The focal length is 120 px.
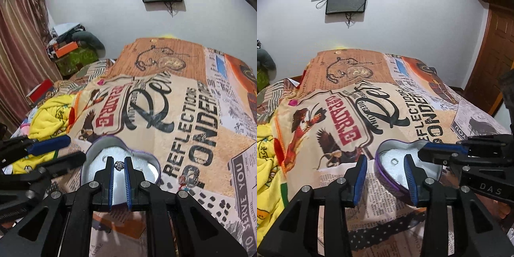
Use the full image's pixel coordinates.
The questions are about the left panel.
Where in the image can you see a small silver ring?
[119, 165]

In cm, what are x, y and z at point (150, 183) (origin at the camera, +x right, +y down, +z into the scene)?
(1.7, 3.9, 8.1)

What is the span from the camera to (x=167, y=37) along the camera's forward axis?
39.62 inches

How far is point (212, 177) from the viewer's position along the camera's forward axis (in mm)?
139

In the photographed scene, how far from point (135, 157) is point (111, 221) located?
0.305ft

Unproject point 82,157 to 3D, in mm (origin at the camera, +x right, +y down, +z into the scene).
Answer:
(-47, 30, 116)

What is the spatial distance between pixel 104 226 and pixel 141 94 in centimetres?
24.4

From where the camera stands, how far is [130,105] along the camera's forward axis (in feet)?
0.778

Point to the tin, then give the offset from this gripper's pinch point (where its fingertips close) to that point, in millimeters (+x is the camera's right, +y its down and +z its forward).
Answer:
(99, 146), offset (-31, -13, 43)

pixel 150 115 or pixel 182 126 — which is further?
pixel 150 115

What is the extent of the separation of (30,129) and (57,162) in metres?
0.471

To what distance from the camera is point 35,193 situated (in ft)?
0.195

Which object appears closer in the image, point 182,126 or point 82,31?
point 182,126

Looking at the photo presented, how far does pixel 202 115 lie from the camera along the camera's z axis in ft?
0.620

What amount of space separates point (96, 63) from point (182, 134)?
1.058m

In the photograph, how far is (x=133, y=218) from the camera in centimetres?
12.3

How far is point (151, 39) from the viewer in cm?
54.9

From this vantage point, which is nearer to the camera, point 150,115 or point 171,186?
point 171,186

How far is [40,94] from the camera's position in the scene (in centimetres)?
90.7
